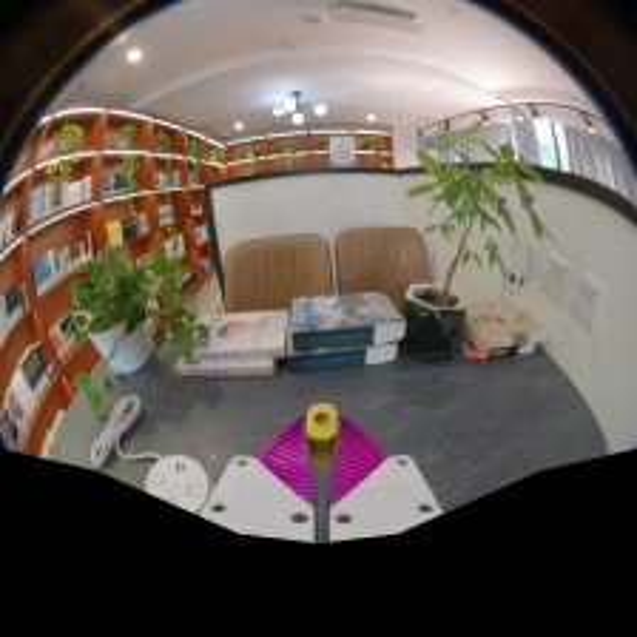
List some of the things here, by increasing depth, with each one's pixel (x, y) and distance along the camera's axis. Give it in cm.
1. white round power strip: [174, 479], 22.5 cm
2. green potted plant: [467, 197], 34.7 cm
3. green potted plant: [129, 308], 40.0 cm
4. black plant pot: [430, 331], 42.3 cm
5. book: [354, 319], 44.2 cm
6. book: [484, 328], 44.3 cm
7. book: [206, 365], 44.5 cm
8. white plant pot: [132, 351], 44.7 cm
9. book: [382, 354], 45.5 cm
10. book: [234, 336], 48.2 cm
11. brown leather chair: [260, 274], 90.6 cm
12. brown leather chair: [371, 260], 99.5 cm
13. book: [129, 226], 163.3 cm
14. green potted plant: [371, 143], 376.3 cm

